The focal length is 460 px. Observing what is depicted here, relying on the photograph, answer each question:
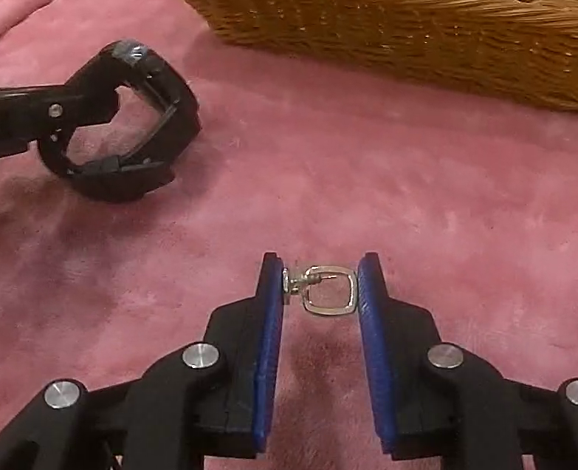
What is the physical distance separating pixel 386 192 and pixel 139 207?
0.320 feet

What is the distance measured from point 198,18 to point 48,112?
0.16m

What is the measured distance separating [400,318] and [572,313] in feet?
0.26

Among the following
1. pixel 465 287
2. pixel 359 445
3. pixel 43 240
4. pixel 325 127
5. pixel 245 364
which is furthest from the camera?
pixel 325 127

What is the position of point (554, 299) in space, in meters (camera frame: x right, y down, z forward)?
(0.087, 0.025, 0.133)

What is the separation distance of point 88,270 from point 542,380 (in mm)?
160

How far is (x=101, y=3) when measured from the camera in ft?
1.02

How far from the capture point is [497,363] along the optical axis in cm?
12.4

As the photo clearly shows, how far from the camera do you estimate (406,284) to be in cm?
14.5

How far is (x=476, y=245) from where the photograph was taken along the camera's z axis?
15.0 centimetres

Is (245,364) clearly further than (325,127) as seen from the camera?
No

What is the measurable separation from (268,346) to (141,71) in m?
0.12

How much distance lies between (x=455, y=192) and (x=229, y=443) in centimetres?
13.0

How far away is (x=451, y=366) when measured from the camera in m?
0.07

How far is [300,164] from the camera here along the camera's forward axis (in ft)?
0.60

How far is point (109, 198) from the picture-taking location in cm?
17.4

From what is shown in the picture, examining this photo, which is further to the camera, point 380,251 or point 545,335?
point 380,251

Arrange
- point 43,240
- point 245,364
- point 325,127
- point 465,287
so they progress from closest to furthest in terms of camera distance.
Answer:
point 245,364
point 465,287
point 43,240
point 325,127

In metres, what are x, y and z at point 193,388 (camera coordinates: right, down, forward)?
(-0.017, 0.027, 0.075)

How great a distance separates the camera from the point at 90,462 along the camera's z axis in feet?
0.21

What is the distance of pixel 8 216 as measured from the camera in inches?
7.18

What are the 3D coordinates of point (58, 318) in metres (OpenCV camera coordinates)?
(-0.083, 0.033, 0.149)

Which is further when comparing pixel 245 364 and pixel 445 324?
pixel 445 324
